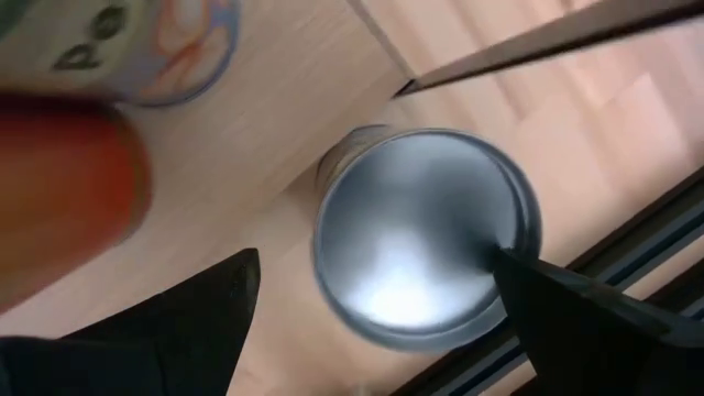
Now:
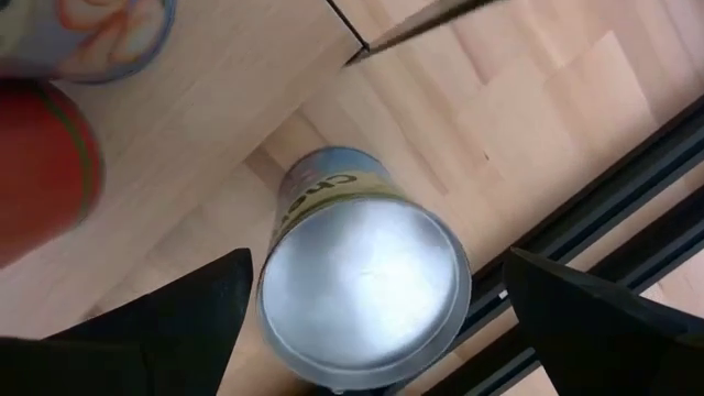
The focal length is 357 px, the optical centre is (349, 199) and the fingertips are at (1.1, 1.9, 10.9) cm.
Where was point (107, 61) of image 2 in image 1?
[175, 86]
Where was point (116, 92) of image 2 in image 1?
[173, 116]
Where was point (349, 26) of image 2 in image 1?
[398, 63]
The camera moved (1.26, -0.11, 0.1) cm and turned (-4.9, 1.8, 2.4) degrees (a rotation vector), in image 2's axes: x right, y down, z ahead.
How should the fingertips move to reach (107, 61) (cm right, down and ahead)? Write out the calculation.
In image 1: (175, 86)
Lens distortion: small
Without the rotation = (175, 86) rotated by (4.9, -1.8, -2.4) degrees = (150, 57)
Shift in x = 150 - 107 = 43 px
Pixels from centre = 150 - 349 = -199 px
Depth = (focal length * move right - pixels from centre * move ahead) / shift = (357 * 1.26 - (-199) * 0.1) / 43 = (449.82 - (-19.9)) / 43 = 469.72 / 43 = 10.9 cm
Right of the camera = (x - centre x) * depth / focal length = (107 - 349) * 10.9 / 357 = -7.4 cm
Down from the camera = (y - centre y) * depth / focal length = (61 - 199) * 10.9 / 357 = -4.2 cm
Offset = (right, down, depth) - fingertips = (-7.4, -4.2, 10.9) - (1.1, 1.9, 10.9) = (-8.5, -6.1, 0.0) cm
Is that point where the fingertips would close? no
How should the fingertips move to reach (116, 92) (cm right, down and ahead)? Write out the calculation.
In image 1: (173, 116)
Lens distortion: small
Without the rotation = (173, 116) rotated by (4.9, -1.8, -2.4) degrees = (150, 89)
Shift in x = 150 - 116 = 34 px
Pixels from centre = 150 - 349 = -199 px
Depth = (focal length * move right - pixels from centre * move ahead) / shift = (357 * 1.26 - (-199) * 0.1) / 34 = (449.82 - (-19.9)) / 34 = 469.72 / 34 = 13.8 cm
Right of the camera ≈ -9.2 cm
Down from the camera ≈ -4.2 cm
Offset = (right, down, depth) - fingertips = (-9.2, -4.2, 13.8) - (1.1, 1.9, 10.9) = (-10.3, -6.1, 2.9) cm
Is that point where the fingertips would close? no
